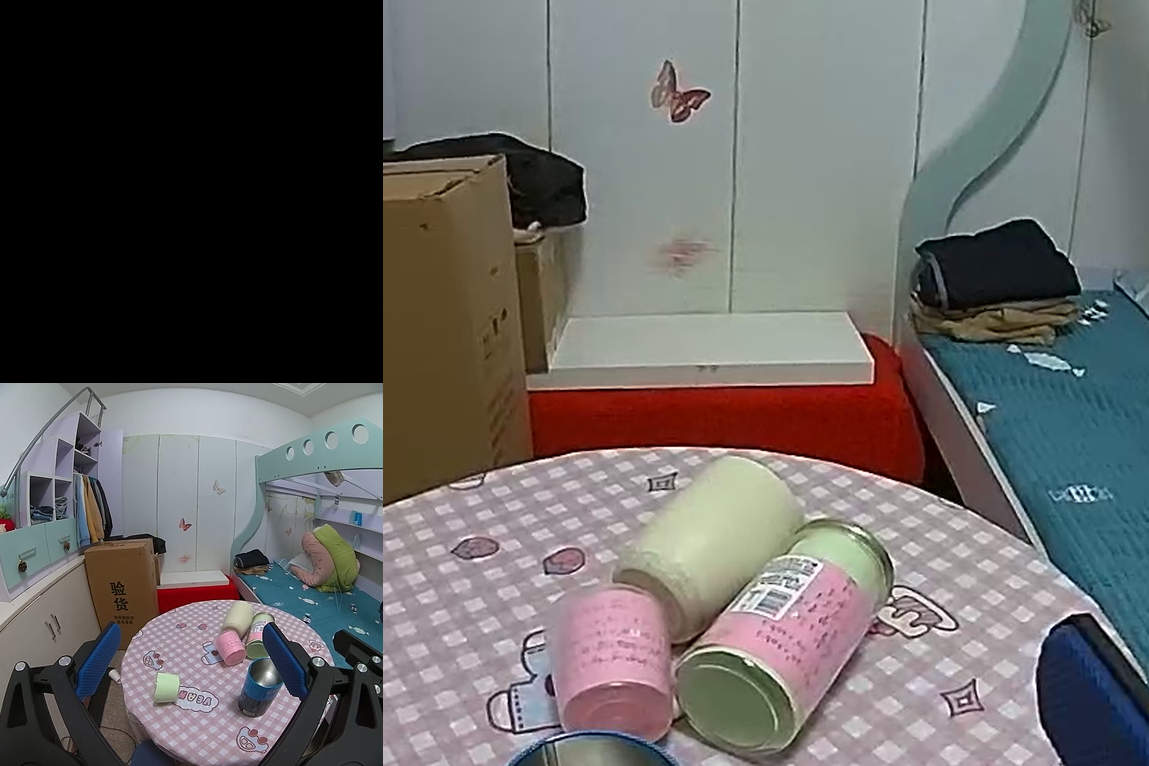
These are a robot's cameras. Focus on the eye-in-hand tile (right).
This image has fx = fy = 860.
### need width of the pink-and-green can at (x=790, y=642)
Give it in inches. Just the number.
2.6

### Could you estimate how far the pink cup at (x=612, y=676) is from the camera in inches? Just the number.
15.2

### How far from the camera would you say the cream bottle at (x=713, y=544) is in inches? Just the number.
18.5

